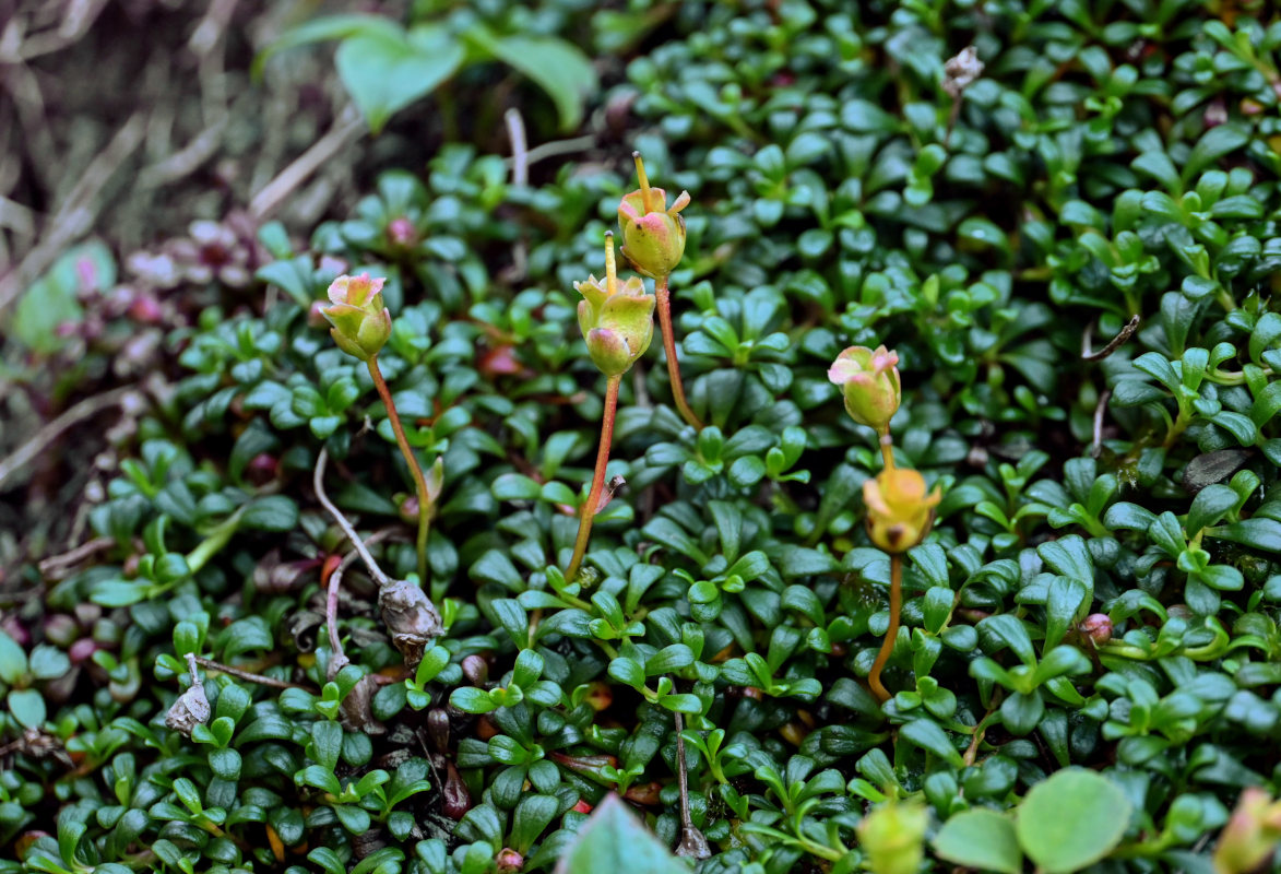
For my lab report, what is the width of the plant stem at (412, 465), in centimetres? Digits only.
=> 0.1
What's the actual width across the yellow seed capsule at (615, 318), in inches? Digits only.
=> 0.3
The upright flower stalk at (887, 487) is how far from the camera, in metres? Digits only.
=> 0.114
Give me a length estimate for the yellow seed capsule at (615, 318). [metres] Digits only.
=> 0.013
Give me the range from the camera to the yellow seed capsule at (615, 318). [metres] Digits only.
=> 0.126
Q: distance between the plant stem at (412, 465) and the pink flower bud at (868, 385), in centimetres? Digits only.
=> 4.8
